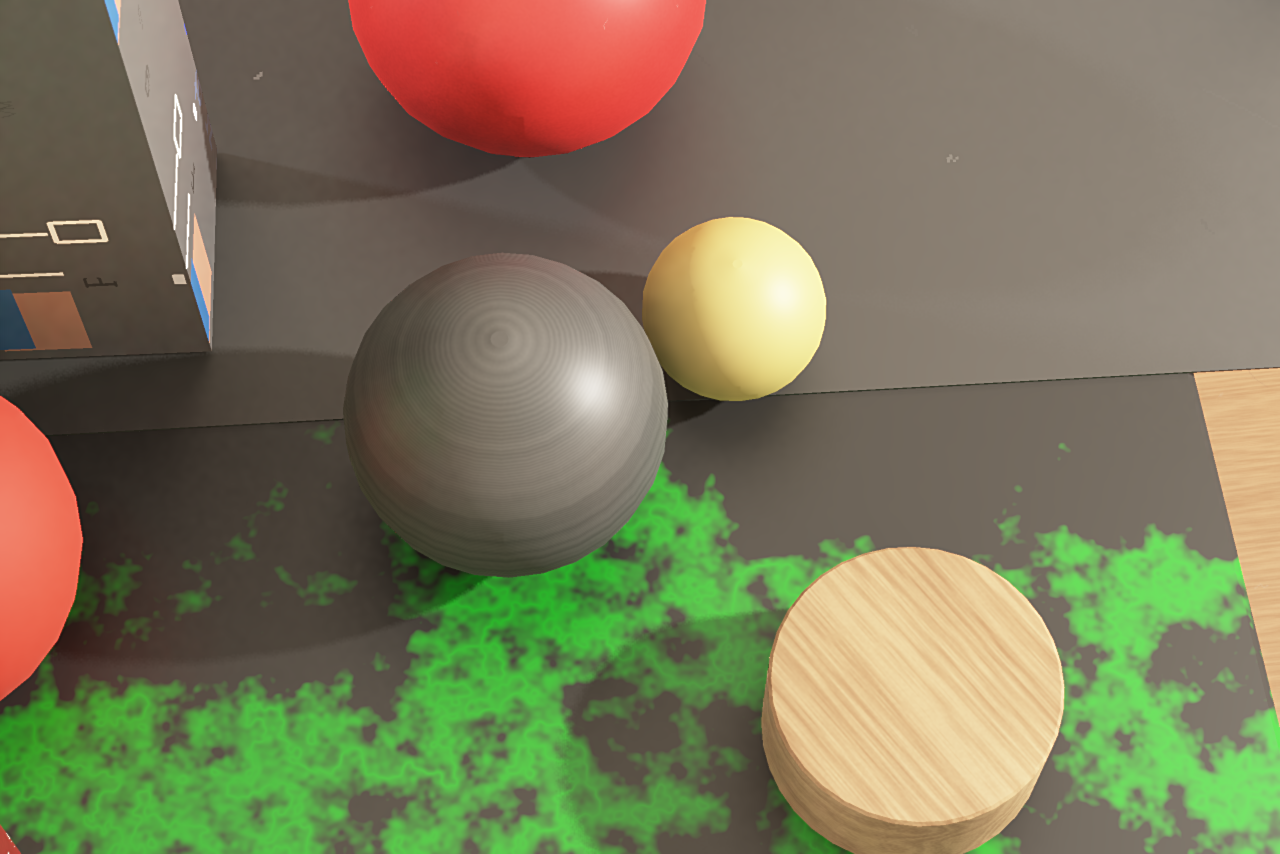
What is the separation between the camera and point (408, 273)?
584 millimetres

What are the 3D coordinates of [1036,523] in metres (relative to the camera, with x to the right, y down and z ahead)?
(0.086, 0.021, 0.559)

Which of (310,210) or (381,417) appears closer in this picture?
(381,417)

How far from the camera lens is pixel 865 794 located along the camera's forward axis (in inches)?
19.81

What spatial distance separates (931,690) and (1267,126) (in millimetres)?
176

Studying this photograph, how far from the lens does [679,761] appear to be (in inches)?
21.04

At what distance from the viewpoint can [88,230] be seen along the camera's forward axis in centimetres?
52.4

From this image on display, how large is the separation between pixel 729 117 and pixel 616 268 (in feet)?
0.16

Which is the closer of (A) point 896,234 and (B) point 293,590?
(B) point 293,590

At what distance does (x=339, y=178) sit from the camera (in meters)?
0.59

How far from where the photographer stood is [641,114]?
0.57 metres

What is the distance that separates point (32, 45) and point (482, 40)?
0.11m

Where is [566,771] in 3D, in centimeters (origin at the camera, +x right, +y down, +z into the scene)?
(-1.5, 7.1, 53.3)

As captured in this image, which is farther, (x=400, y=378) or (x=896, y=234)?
(x=896, y=234)

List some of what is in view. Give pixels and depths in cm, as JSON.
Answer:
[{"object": "cylinder", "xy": [910, 703], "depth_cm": 51.2}]

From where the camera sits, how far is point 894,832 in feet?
1.66

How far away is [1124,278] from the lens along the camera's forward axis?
1.919 ft

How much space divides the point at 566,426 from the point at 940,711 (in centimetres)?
9.4
